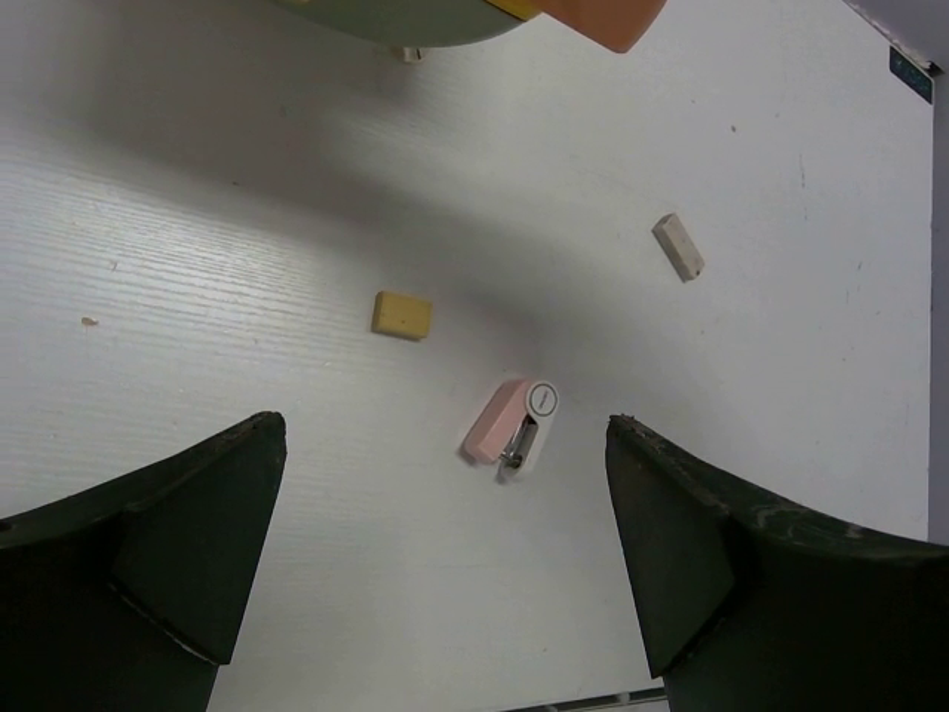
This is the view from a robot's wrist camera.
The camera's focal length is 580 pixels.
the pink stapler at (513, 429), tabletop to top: 2.6 cm
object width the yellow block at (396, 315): 2.4 cm
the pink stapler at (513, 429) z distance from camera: 36.4 cm
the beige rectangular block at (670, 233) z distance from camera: 46.5 cm
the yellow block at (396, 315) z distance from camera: 34.3 cm
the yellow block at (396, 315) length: 3.4 cm
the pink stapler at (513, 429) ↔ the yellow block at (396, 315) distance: 10.1 cm
